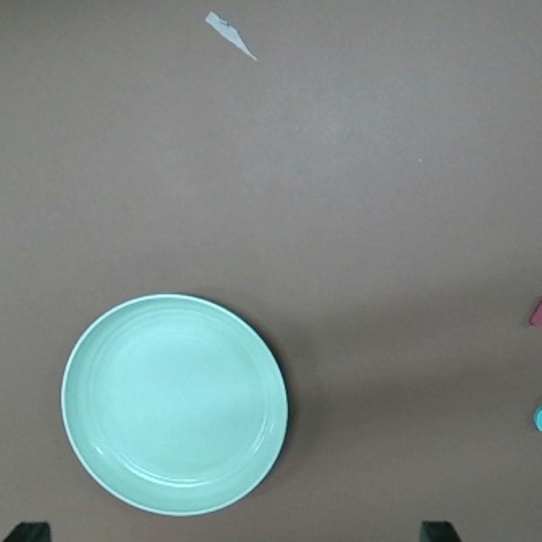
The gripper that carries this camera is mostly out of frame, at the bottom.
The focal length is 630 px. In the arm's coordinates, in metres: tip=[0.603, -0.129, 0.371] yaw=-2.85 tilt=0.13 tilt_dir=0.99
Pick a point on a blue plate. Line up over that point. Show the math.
Blue plate: at (172, 393)
Spot straight below the gripper: (309, 296)
Error right in the picture ≈ -0.121 m
Error up in the picture ≈ -0.085 m
Picture right, in the arm's axes = (cos(yaw), sin(yaw)) = (cos(-2.85), sin(-2.85)) = (-0.958, -0.287)
Picture up, in the arm's axes = (-sin(yaw), cos(yaw)) = (0.287, -0.958)
Move = error right * picture right + error up * picture up = -0.121 * (-0.958, -0.287) + (-0.085) * (0.287, -0.958) = (0.092, 0.116) m
Target = tip + move = (0.603, -0.129) + (0.092, 0.116) = (0.695, -0.013) m
Length of the move = sqrt(0.092^2 + 0.116^2) = 0.148 m
Already lined up (within 0.02 m)? 0.148 >= 0.02, so no
